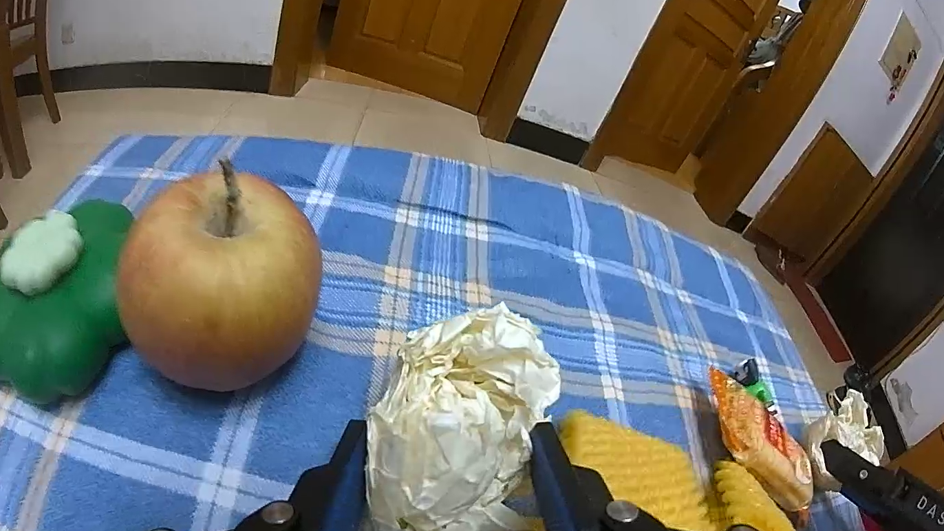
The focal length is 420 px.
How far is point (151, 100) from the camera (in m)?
1.18
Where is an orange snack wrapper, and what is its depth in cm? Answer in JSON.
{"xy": [753, 434], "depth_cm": 16.3}
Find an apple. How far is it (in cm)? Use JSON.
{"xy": [218, 270], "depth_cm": 9.6}
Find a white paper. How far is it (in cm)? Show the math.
Position in the image: (474, 379)
Opposite edges: (372, 408), (530, 449)
Size in pixels = √((530 − 372)² + (449 − 408)²) = 163 px
Real size ≈ 4.1 cm
Depth = focal length × real size / size in pixels = 420 × 4.1 / 163 = 10.6 cm
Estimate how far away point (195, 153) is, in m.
0.20
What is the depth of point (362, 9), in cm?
146.3
